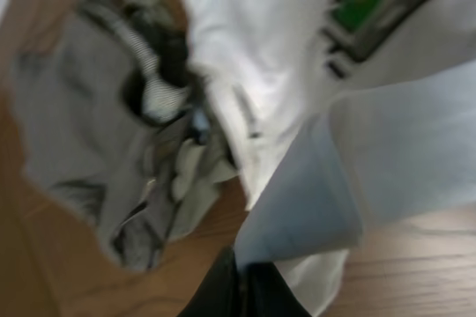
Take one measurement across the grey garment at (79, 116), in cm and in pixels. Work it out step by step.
Physical span ≈ 27.9 cm
Edges: (20, 57), (174, 211)
Apparent span = √((174 - 20)² + (211 - 57)²) = 218 px
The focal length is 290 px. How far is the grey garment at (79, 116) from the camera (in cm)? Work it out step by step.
Distance from the camera = focal length · physical span / apparent span = 290 · 27.9 / 218 = 37.1 cm
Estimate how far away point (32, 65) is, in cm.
35.9
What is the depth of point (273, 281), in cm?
6.7
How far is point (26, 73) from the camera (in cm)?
36.0
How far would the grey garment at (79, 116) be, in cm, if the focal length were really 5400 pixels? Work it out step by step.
Distance from the camera = focal length · physical span / apparent span = 5400 · 27.9 / 218 = 691.1 cm
